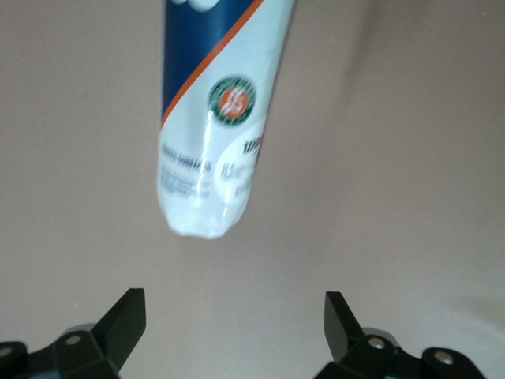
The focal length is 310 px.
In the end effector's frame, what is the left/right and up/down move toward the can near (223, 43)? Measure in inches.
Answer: 0.2 inches left, 5.4 inches up
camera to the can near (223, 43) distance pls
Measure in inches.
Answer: 6.1 inches
